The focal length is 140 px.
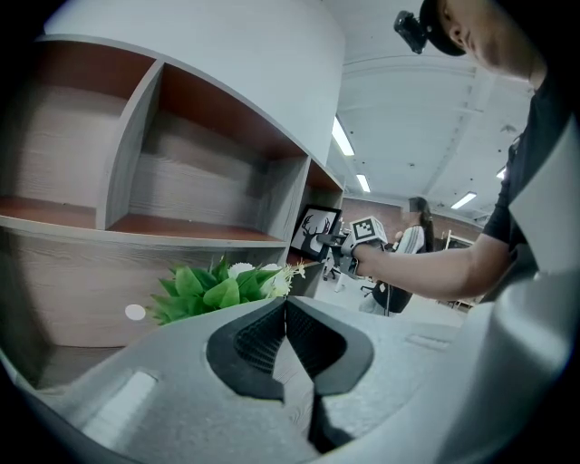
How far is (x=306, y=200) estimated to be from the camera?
557mm

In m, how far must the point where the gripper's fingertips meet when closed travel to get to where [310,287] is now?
0.47

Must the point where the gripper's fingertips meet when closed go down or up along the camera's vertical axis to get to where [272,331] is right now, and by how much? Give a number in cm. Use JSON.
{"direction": "down", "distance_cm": 1.9}

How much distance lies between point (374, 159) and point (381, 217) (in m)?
2.52

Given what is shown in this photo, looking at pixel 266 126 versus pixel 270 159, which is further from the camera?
pixel 270 159

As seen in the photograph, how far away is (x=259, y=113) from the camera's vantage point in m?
0.18

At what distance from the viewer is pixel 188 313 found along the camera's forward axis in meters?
0.12

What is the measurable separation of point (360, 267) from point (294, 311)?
0.30 metres

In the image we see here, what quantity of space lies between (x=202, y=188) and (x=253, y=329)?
0.30 m

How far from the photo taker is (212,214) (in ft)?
0.96

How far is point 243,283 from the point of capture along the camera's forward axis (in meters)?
0.16

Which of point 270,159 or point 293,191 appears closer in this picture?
point 293,191

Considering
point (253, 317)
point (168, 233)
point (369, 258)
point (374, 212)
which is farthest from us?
point (374, 212)

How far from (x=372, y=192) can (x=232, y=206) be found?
553.9 cm

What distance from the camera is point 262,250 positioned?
13.72 inches

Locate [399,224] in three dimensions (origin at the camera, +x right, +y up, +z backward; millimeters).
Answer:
(3899, 176, -4056)

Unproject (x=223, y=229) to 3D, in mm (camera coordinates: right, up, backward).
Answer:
(-131, -1, -261)

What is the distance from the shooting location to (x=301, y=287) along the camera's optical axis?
56.3cm

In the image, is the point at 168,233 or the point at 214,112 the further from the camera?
the point at 214,112

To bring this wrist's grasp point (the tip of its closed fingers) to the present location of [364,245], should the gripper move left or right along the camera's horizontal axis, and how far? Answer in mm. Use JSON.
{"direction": "right", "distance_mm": 189}

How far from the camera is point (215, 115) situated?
7.19 inches

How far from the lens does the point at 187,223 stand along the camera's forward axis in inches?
8.92

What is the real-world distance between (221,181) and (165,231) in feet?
0.60

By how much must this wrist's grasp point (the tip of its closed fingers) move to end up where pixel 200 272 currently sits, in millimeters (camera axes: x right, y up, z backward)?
(-127, -5, -52)

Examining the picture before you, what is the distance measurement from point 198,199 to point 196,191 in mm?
18

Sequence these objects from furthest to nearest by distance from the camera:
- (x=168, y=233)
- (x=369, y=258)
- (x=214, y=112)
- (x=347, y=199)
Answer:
1. (x=347, y=199)
2. (x=369, y=258)
3. (x=214, y=112)
4. (x=168, y=233)

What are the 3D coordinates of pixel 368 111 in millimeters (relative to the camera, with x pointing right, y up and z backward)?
(1160, 1723, -1446)
